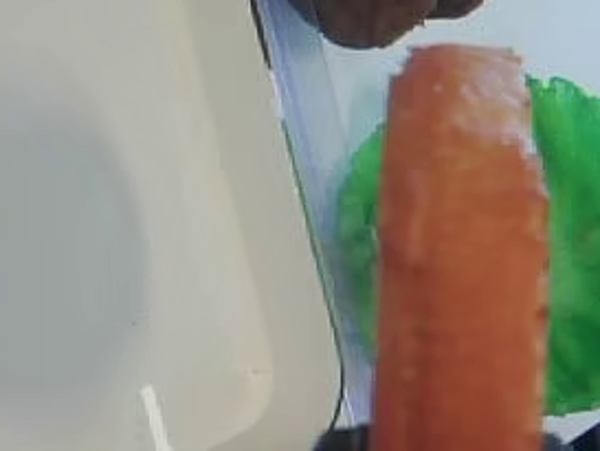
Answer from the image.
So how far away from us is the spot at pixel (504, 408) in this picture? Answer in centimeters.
9.4 centimeters.

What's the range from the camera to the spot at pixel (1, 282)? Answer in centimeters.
30.9 centimeters.

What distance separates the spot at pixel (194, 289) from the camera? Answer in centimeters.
34.6 centimeters.

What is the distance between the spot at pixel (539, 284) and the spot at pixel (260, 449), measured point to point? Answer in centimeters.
26.7 centimeters.

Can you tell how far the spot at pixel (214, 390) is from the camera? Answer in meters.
0.349 meters.

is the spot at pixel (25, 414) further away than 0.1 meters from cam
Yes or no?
Yes.

